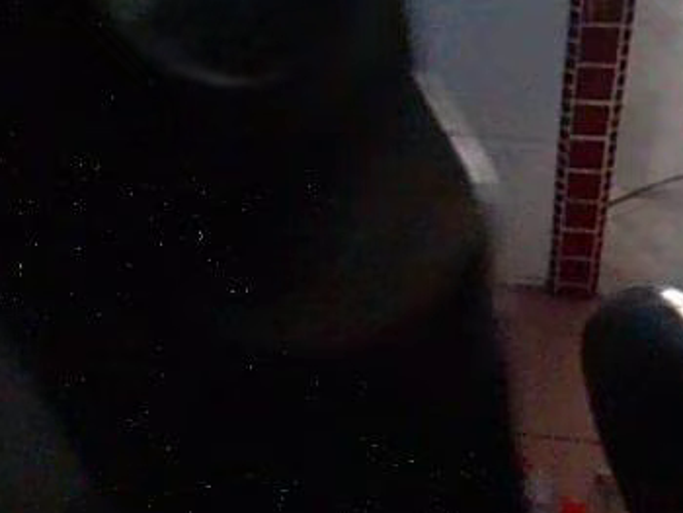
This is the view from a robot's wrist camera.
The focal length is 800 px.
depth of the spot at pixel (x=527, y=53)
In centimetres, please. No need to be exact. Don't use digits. Ninety-seven centimetres.
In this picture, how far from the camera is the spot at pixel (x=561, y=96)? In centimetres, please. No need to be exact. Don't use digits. Ninety-nine centimetres.
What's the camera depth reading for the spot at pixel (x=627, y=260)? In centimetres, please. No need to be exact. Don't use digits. One hundred nineteen centimetres.
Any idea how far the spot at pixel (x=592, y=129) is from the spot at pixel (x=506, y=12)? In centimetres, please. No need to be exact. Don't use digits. Eighteen centimetres.
